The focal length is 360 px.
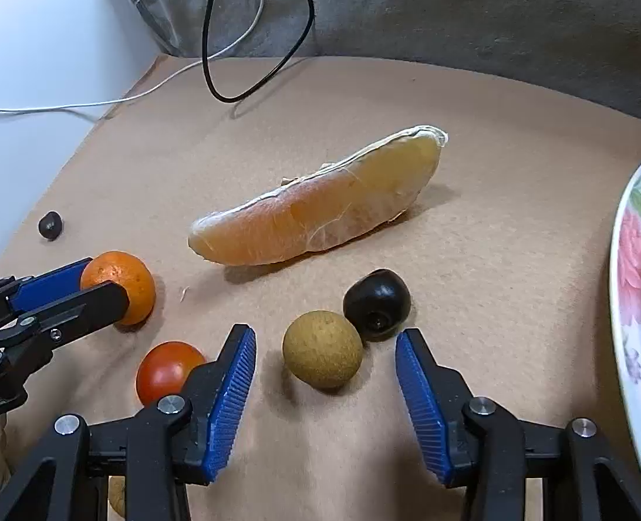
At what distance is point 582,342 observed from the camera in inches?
4.08

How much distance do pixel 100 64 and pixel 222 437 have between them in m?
0.403

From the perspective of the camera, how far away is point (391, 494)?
100mm

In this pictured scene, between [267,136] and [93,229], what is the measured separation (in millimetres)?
145

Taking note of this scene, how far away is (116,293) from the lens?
143mm

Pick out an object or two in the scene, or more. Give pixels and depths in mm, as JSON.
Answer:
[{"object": "red tomato", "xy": [167, 370], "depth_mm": 122}, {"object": "dark round fruit", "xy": [376, 303], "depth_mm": 120}, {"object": "tan longan", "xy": [322, 349], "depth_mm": 111}, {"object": "peeled pomelo segment", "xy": [319, 220], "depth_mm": 147}]

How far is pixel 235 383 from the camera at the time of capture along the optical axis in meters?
0.094

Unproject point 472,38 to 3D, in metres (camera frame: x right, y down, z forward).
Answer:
(0.092, -0.133, 0.174)

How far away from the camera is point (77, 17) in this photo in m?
0.249

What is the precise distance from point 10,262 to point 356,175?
0.339m

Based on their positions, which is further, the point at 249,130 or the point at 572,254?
the point at 249,130

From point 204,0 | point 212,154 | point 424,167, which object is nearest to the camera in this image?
point 424,167

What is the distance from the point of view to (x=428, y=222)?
14.9 centimetres

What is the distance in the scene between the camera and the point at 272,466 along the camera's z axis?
0.116 m

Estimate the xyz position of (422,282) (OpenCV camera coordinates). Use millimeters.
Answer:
(40, 9, 137)

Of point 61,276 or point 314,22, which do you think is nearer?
point 61,276

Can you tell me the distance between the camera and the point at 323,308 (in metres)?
0.144

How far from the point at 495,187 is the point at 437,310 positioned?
0.065 meters
